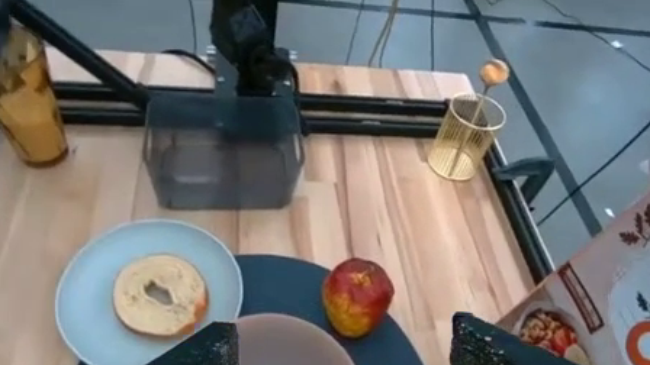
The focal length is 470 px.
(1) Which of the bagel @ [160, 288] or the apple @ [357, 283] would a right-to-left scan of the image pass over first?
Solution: the apple
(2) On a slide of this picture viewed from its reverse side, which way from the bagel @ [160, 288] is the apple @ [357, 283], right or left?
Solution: left
